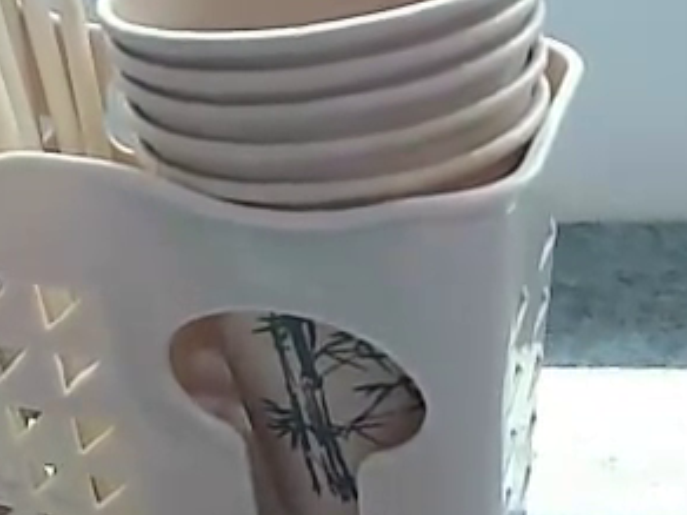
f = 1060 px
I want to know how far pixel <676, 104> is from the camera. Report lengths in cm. roughly 45.9 cm
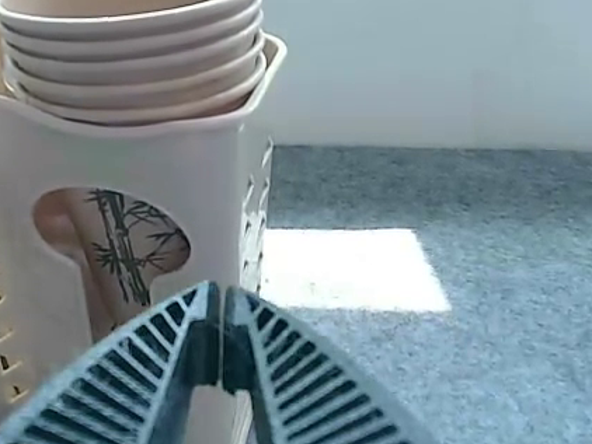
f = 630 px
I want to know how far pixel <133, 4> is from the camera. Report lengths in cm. roughly 20.6 cm
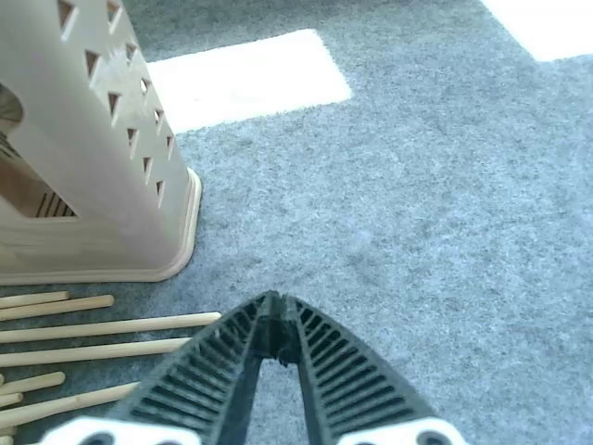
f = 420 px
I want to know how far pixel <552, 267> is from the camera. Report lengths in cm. roughly 20.9 cm
